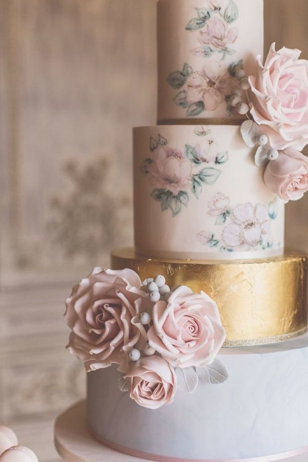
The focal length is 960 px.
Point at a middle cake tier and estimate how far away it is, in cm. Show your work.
Position in the image: (203, 195)
Edge pixels: (134, 147), (282, 251)
Size in pixels = √((282 - 134)² + (251 - 147)²) = 181 px
Real size ≈ 18.8 cm
Distance = focal length × real size / size in pixels = 960 × 18.8 / 181 = 99.7 cm
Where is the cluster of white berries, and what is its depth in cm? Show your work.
Position in the image: (145, 317)
Edge pixels: (137, 360), (159, 274)
Size in pixels = √((159 - 137)² + (360 - 274)²) = 89 px
Real size ≈ 8.6 cm
Distance = focal length × real size / size in pixels = 960 × 8.6 / 89 = 92.8 cm
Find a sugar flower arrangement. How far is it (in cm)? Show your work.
Position in the image: (146, 334)
Edge pixels: (67, 299), (227, 373)
Size in pixels = √((227 - 67)² + (373 - 299)²) = 176 px
Real size ≈ 17.0 cm
Distance = focal length × real size / size in pixels = 960 × 17.0 / 176 = 92.7 cm
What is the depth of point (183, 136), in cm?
99.5
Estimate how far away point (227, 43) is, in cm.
100.4
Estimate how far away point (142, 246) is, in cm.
104.9
